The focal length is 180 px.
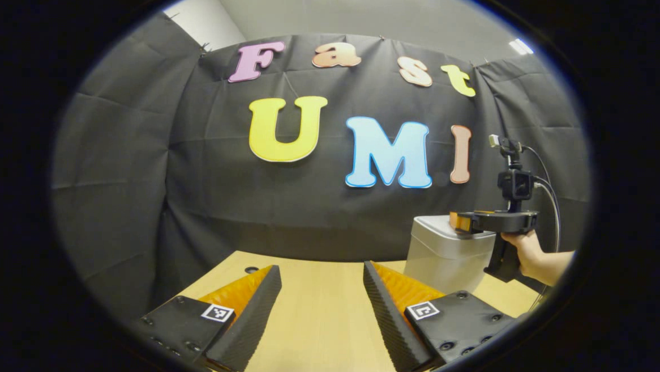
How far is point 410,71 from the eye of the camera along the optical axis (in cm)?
62.2

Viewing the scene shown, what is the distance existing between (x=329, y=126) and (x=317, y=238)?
1.665ft

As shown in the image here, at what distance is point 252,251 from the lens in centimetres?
71.8

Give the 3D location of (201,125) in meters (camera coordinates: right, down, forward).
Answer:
(-0.618, -0.339, 0.669)

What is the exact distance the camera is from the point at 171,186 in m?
0.686

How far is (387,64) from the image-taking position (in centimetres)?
64.5

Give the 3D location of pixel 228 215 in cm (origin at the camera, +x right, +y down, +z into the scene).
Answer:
(-44.4, 14.6, 69.6)

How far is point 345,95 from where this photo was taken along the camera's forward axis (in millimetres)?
661

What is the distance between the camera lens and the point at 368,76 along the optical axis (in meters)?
0.654

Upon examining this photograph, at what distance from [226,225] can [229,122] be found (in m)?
0.528

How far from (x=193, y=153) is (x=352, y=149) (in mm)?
740

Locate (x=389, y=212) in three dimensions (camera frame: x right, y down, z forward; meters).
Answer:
(0.240, 0.119, 0.692)

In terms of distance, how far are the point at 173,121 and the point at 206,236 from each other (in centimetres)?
74.9

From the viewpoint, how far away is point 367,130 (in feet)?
2.187

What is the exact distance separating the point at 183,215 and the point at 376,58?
1319mm

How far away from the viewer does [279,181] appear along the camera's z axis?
27.05 inches

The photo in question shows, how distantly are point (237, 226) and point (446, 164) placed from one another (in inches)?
37.58

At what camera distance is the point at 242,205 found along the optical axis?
692 mm
